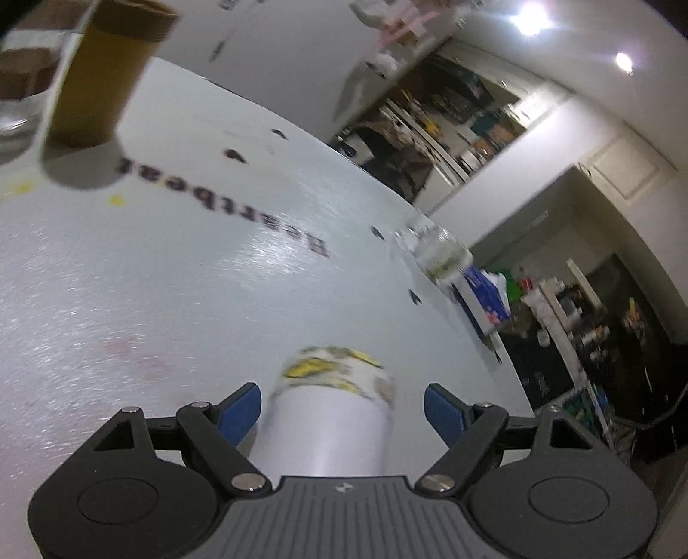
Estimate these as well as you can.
Operator: Depth estimate for the spot at pixel (512,239), please. I need it in cm.
Robot: 177
Operator: Tell me the distance from the camera to the spot at pixel (480,428). I need it in cm.
Robot: 8
Operator: Let me know the depth of the spot at pixel (106,184). I need it in cm.
Robot: 17
